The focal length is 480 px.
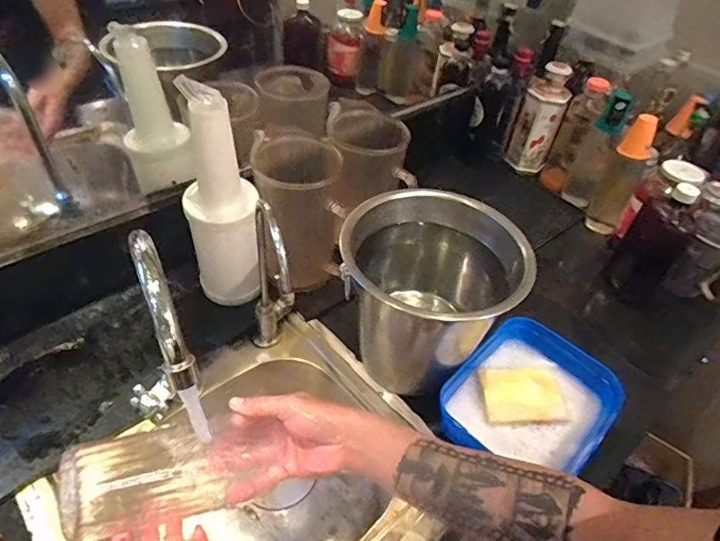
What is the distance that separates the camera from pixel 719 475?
131.7 centimetres

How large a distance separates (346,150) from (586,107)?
55.8cm

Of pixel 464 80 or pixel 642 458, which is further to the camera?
pixel 642 458

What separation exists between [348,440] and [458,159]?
86.0 centimetres

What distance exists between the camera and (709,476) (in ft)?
4.376

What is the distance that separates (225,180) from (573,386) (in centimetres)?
51.7

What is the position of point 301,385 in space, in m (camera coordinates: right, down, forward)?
(-0.083, 0.163, 0.685)

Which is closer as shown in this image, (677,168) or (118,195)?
(677,168)

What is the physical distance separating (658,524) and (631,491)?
1102 mm

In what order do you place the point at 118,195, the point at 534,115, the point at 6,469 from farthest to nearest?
the point at 118,195 → the point at 534,115 → the point at 6,469

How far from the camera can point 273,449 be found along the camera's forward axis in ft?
1.552

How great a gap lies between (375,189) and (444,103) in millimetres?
456

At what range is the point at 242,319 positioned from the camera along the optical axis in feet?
2.307

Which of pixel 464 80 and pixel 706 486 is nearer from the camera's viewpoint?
pixel 464 80

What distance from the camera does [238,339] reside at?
2.255 feet

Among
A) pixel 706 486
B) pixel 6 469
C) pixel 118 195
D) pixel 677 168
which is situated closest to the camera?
pixel 6 469

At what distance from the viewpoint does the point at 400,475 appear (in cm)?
43.8

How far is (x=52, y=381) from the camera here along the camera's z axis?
606 millimetres

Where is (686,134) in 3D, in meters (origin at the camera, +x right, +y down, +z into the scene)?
(0.603, -0.251, 0.890)

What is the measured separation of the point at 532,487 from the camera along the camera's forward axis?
1.347ft

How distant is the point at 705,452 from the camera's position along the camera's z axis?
130.7 cm

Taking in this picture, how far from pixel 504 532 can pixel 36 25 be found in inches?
51.19

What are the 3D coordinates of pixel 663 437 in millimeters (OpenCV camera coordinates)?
(850, 467, 1350)
